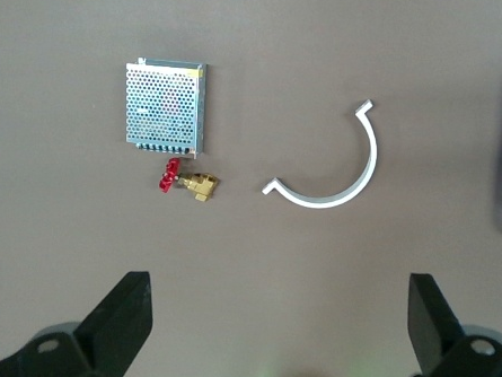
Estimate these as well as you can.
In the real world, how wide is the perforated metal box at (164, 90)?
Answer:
Approximately 10.4 cm.
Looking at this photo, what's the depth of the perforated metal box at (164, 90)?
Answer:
Approximately 59.0 cm.
